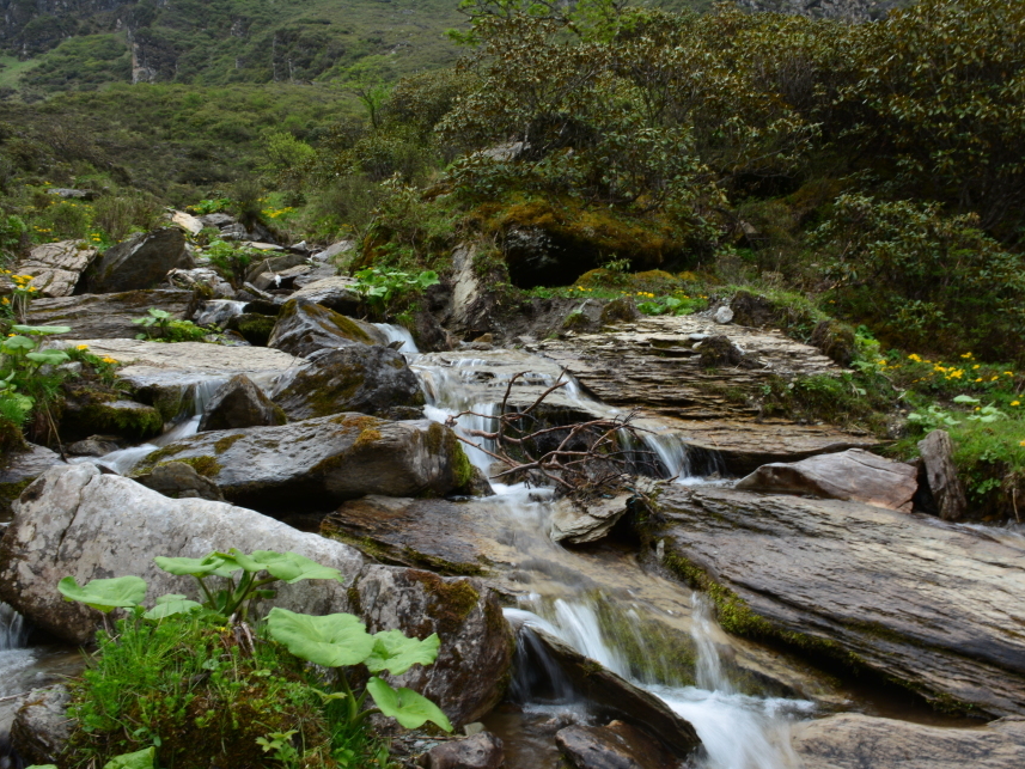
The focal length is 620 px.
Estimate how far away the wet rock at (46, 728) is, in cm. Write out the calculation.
Opposite edges: (43, 687), (43, 763)
Physical size ~ 25.1 cm
Size in the image = 763 - 687 = 76 px
Distance from the camera = focal length * physical size / size in the image = 620 * 25.1 / 76 = 204.8 cm
